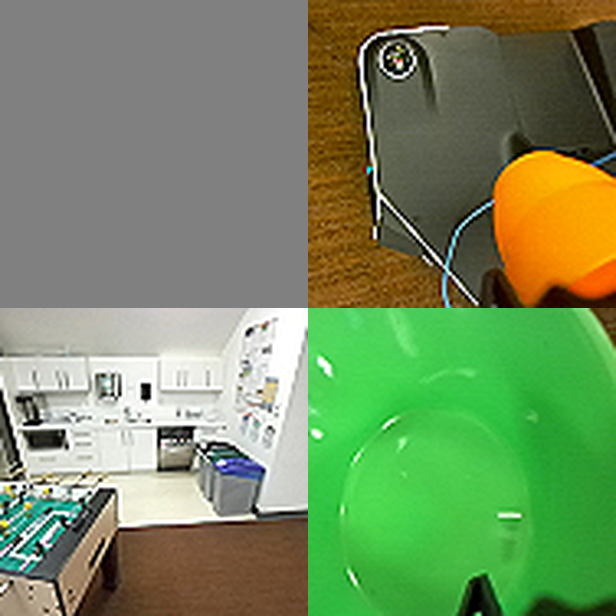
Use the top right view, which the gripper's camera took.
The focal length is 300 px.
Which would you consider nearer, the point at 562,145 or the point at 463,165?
the point at 463,165

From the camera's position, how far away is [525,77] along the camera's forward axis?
535 millimetres

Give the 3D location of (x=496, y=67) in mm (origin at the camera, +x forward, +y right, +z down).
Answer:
(475, 55, -139)

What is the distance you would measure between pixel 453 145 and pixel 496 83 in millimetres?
125

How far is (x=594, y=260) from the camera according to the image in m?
0.110

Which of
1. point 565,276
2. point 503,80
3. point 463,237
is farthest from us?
point 503,80

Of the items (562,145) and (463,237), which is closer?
(463,237)

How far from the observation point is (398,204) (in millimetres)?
396

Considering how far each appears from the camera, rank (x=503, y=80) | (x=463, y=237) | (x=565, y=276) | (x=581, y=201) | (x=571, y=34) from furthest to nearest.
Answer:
1. (x=571, y=34)
2. (x=503, y=80)
3. (x=463, y=237)
4. (x=581, y=201)
5. (x=565, y=276)

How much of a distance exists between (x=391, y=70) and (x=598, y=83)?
371 mm

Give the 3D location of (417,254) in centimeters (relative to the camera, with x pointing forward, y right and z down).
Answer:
(45.8, -6.8, 15.5)

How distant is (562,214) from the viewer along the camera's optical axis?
0.453 ft

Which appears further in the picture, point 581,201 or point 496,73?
point 496,73

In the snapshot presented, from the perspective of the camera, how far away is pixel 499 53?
0.483m

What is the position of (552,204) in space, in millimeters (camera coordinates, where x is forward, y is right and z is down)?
(147, 45, 25)

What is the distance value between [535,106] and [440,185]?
0.755 ft

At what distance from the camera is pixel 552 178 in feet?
0.537

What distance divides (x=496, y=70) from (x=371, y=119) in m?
0.209

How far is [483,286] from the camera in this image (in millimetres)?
114

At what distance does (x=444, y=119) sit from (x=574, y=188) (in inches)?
12.06

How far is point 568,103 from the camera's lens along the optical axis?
1.762 ft

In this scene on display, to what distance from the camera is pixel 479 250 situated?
15.77 inches

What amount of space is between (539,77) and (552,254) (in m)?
0.464
